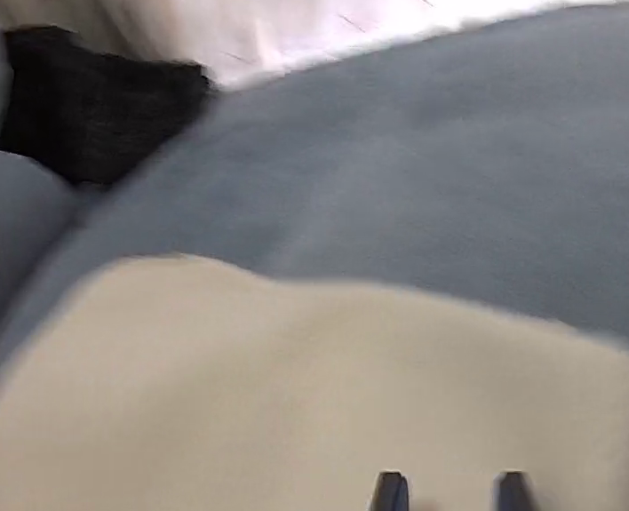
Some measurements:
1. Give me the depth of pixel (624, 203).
29.3 cm
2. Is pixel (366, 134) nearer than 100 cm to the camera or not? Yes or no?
Yes
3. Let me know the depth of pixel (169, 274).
28.7 cm
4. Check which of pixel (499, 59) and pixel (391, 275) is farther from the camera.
Pixel (499, 59)
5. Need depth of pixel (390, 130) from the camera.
53.0 cm
